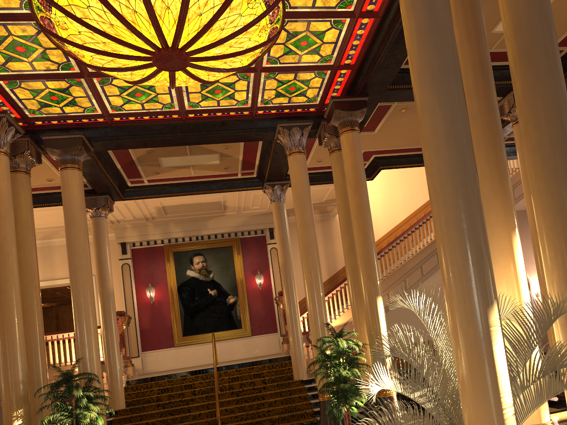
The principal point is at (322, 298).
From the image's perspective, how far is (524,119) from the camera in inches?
142

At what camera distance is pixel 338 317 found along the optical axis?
1343 cm

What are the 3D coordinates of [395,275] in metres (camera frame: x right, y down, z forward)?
(2.11, -0.66, 13.86)

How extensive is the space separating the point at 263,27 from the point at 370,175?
23.8ft

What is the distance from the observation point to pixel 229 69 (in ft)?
21.9

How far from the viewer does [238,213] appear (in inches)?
626

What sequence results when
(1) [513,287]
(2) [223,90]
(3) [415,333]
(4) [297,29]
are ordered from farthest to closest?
(3) [415,333] → (2) [223,90] → (4) [297,29] → (1) [513,287]

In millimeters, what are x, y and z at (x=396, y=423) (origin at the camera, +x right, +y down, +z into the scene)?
(572, 934, 3601)

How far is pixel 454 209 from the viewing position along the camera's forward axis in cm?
326

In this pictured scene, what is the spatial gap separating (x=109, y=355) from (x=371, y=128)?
302 inches

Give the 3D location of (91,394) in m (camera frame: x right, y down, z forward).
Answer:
(-3.33, 1.41, 7.01)

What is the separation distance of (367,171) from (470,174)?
10.1m

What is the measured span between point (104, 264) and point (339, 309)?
7912 mm

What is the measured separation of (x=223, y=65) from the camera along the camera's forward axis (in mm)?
6483

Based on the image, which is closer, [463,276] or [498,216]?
[463,276]

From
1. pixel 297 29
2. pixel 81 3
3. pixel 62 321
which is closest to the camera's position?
pixel 81 3

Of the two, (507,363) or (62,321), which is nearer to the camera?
(507,363)

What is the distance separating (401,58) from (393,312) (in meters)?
7.73

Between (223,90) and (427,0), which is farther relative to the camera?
(223,90)

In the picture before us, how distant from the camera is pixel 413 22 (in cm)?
342

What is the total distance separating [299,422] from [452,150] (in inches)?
309

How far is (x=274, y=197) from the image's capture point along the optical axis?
39.5ft

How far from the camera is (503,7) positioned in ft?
12.1
